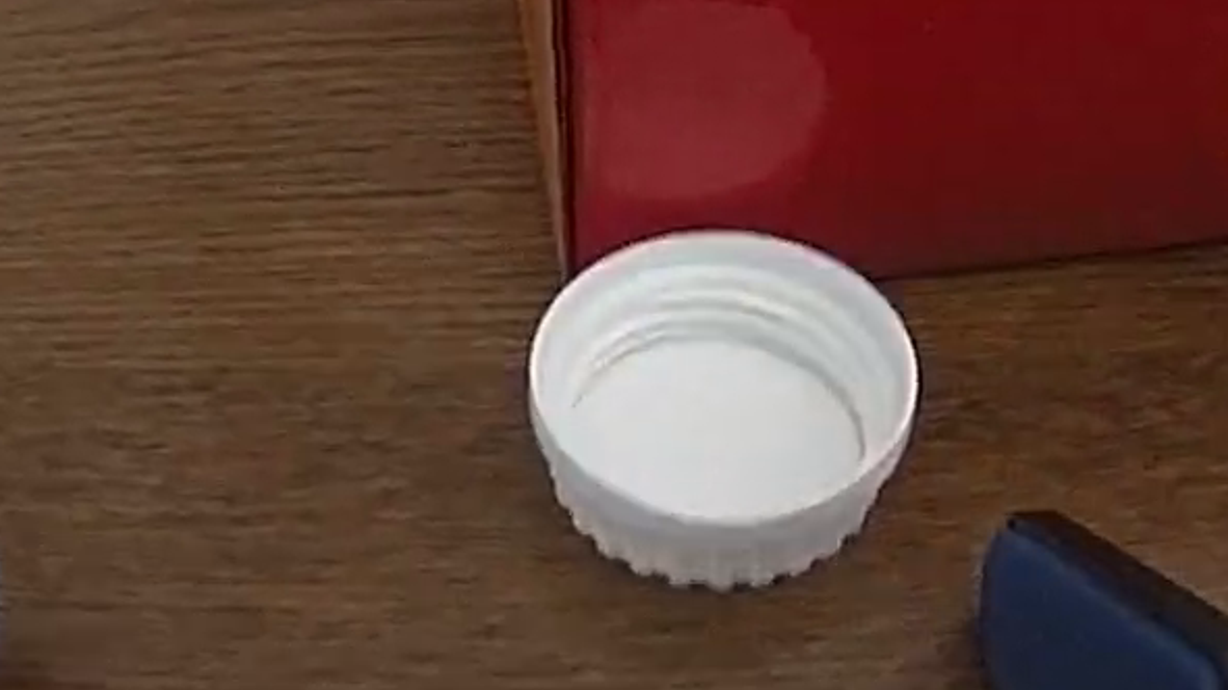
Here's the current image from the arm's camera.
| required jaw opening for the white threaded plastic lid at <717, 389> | 0.04 meters. |
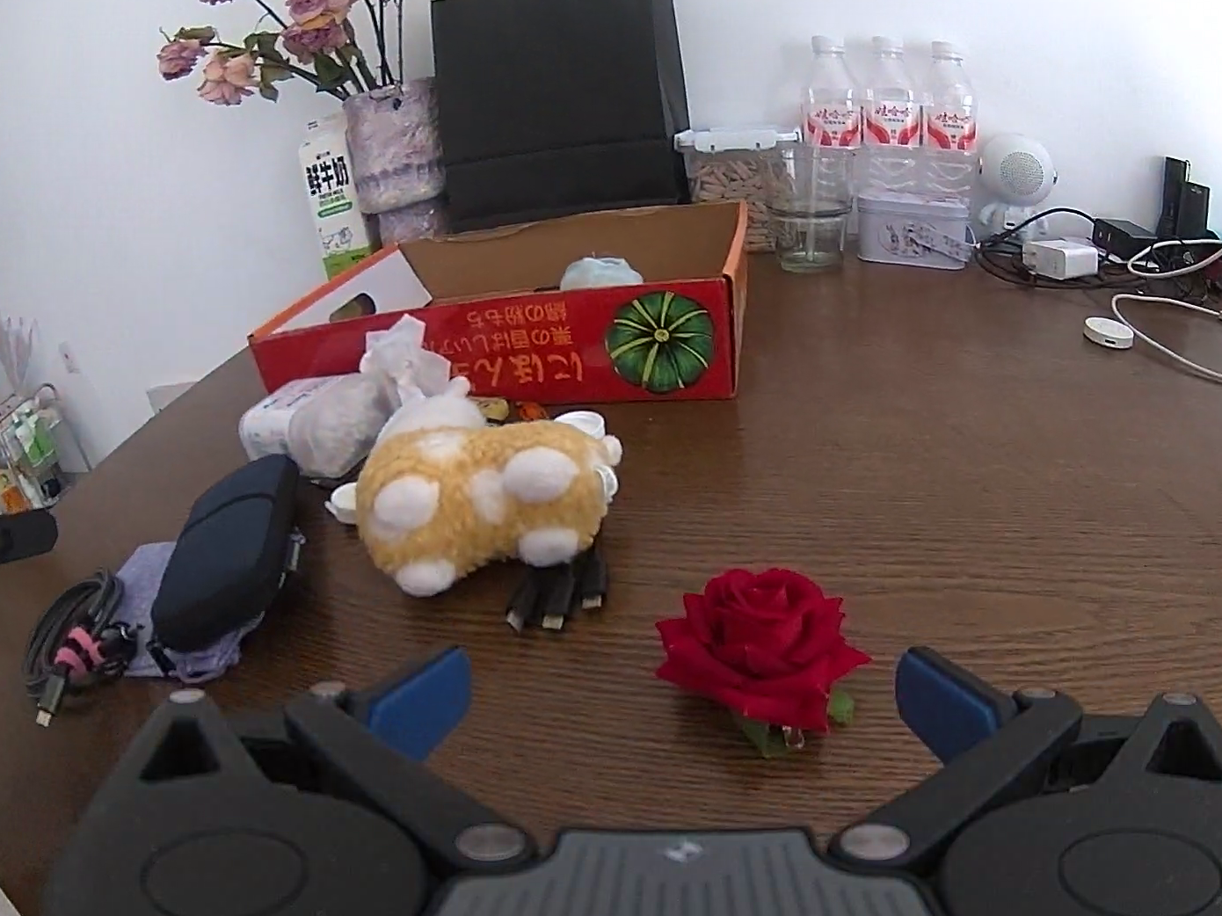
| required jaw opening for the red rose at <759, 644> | 0.05 meters. |
